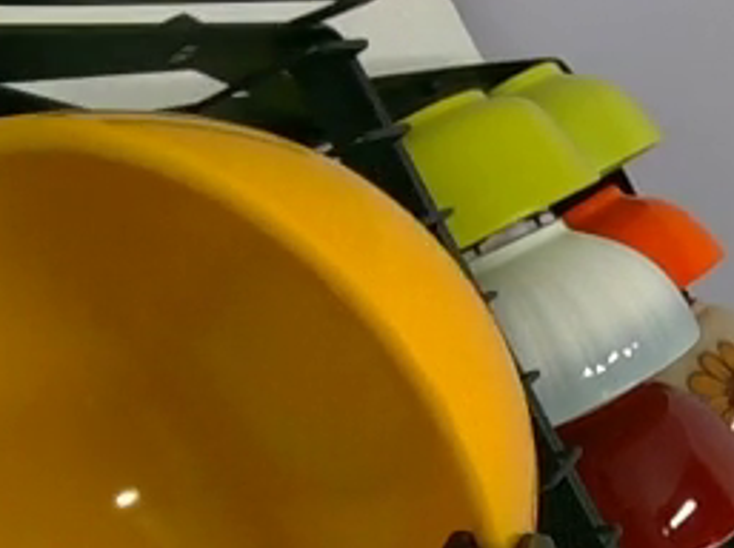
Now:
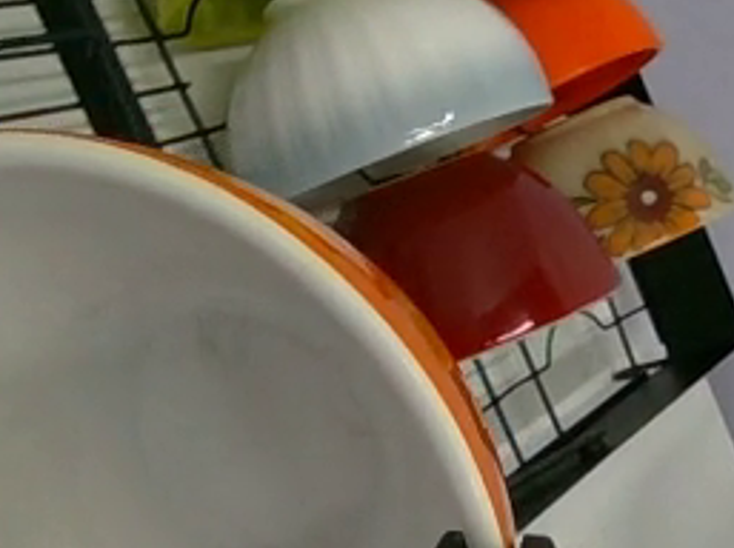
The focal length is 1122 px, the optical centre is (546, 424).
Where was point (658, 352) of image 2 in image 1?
hidden
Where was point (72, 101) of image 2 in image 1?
hidden
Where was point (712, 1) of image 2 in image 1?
[697, 187]
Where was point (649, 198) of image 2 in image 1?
out of view
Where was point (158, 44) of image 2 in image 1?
hidden
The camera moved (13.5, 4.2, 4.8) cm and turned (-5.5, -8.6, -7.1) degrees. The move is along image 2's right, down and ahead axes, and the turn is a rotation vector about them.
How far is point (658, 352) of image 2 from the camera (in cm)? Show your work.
Same point in image 1: hidden, so can't triangulate
Depth by eye ≈ 62.0 cm
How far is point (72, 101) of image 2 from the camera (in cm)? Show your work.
Same point in image 1: hidden, so can't triangulate
Depth by eye ≈ 37.2 cm
